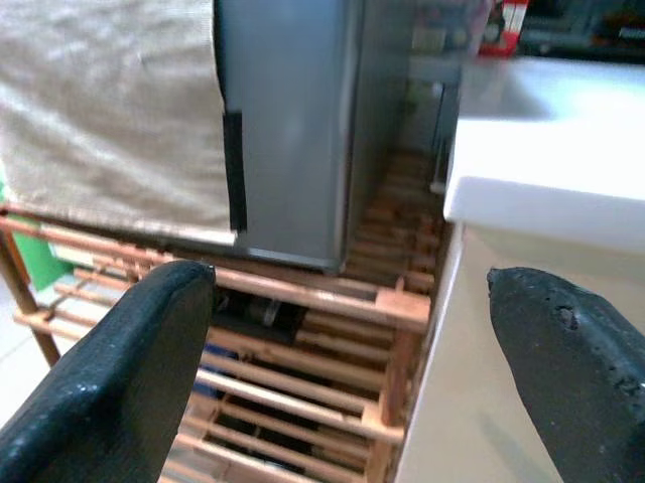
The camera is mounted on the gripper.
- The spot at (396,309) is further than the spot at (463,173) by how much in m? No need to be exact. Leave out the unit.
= 0.15
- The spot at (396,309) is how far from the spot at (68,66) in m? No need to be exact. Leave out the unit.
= 0.37
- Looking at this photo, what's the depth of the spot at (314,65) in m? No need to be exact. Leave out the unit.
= 0.31
